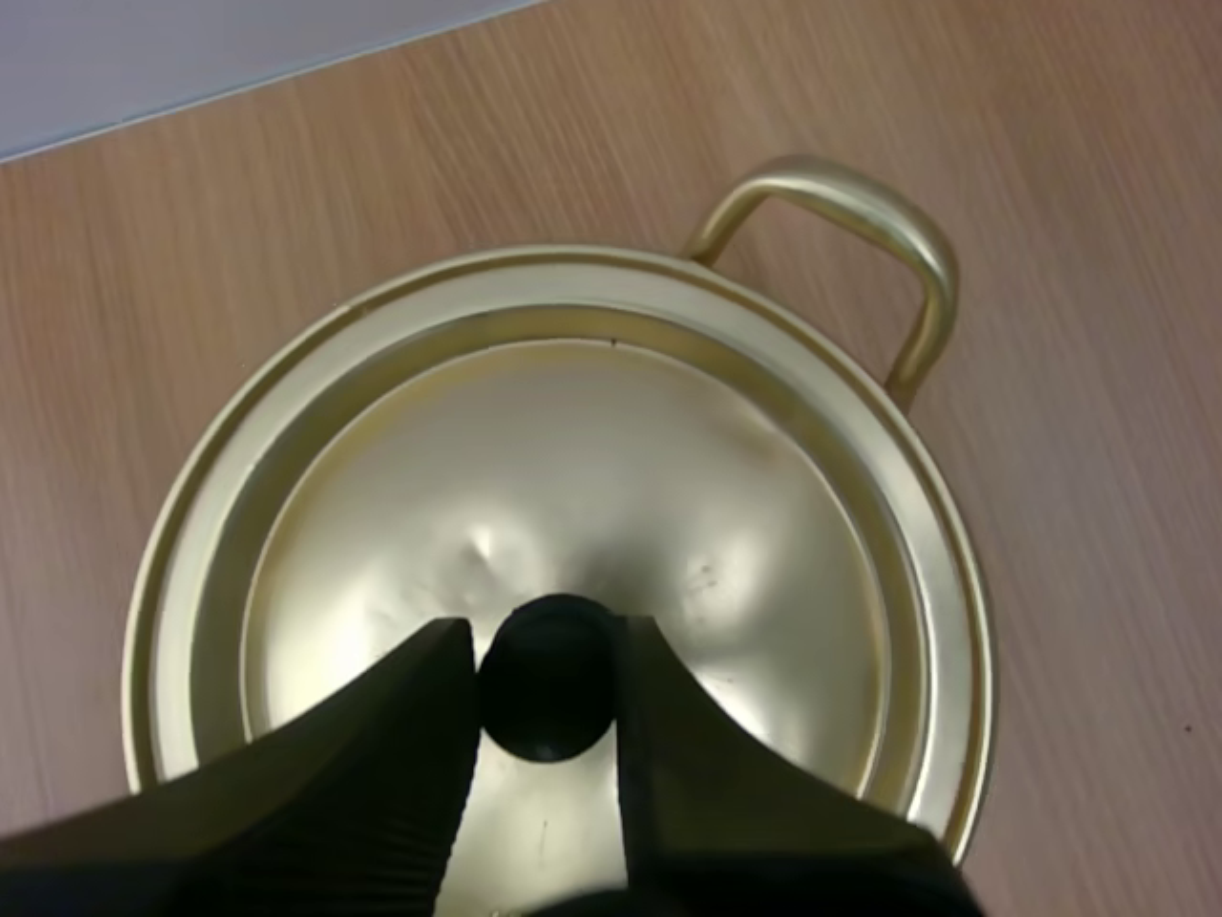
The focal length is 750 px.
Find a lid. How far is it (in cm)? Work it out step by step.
Pixel: (516, 425)
Edges: (196, 450), (955, 512)
Span in pixels = sqrt((955 - 196)**2 + (512 - 450)**2) = 762 px
Real span ~ 15.8 cm
Depth = focal length * real span / span in pixels = 750 * 15.8 / 762 = 15.6 cm
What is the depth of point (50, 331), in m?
0.23
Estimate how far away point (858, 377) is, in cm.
14.9
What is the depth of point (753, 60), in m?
0.23
